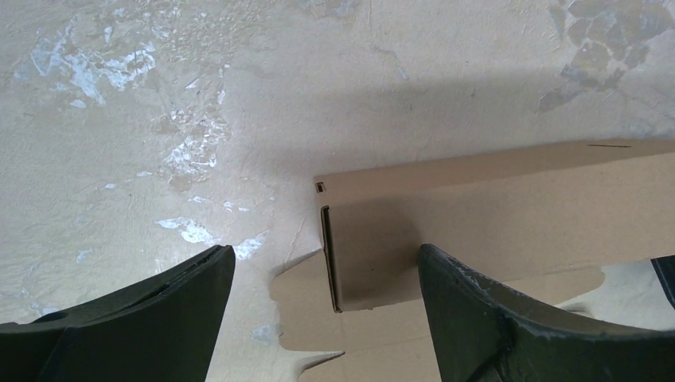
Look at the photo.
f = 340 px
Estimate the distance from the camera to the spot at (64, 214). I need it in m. About 0.22 m.
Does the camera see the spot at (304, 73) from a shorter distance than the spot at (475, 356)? no
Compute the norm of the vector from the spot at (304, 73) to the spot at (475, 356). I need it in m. I'd say 0.19 m.
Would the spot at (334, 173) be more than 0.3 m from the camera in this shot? no
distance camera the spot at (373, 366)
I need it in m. Somewhere near 0.27 m.
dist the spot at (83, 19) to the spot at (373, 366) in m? Close to 0.31 m.
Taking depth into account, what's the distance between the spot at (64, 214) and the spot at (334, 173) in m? About 0.18 m apart.
